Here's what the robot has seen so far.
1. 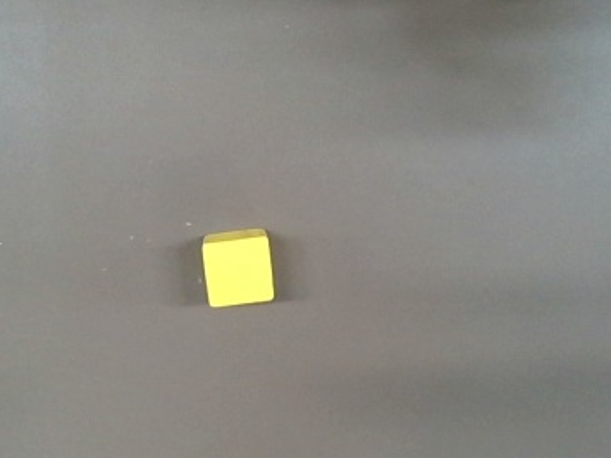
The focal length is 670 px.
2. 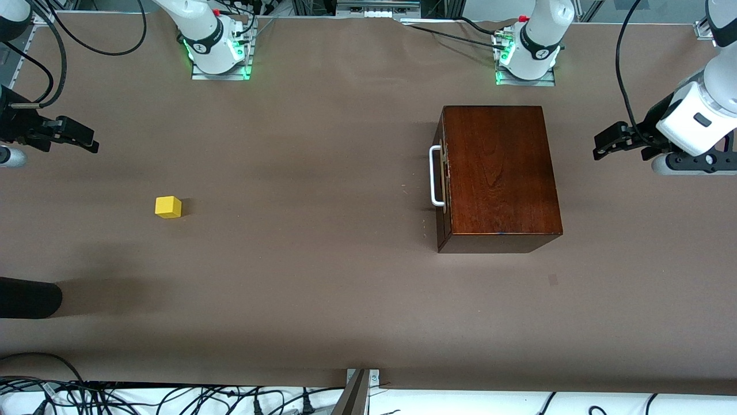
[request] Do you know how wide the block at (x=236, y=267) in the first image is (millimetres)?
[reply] roughly 50mm
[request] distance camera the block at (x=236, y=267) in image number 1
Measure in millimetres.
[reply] roughly 478mm
